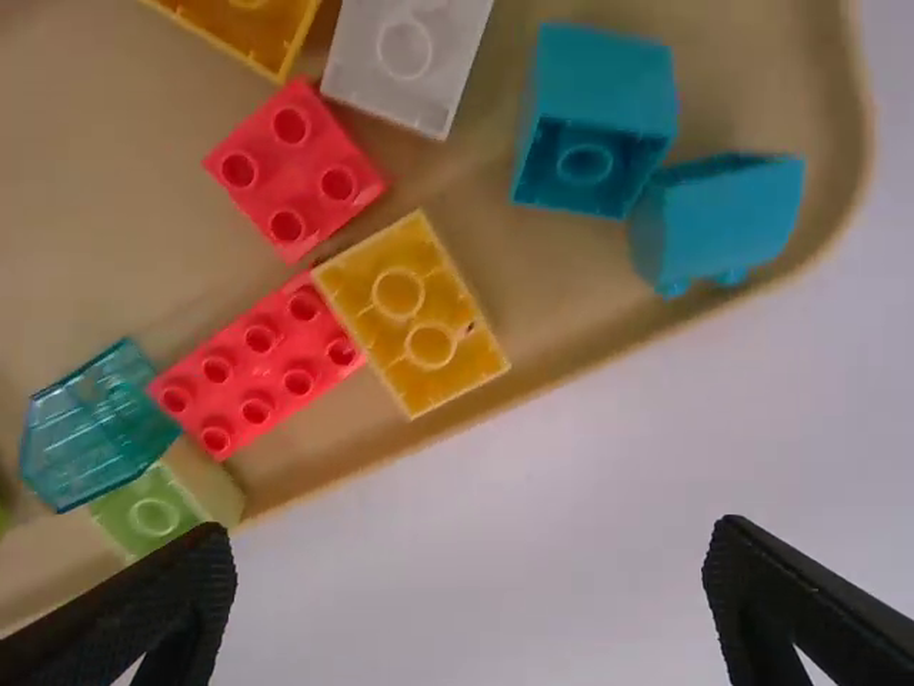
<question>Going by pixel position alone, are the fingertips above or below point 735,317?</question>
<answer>Below</answer>
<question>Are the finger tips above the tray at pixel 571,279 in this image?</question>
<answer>No</answer>
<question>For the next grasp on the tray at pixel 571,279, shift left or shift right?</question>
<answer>Right</answer>
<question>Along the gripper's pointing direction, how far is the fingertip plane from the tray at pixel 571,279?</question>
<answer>8.7 cm</answer>
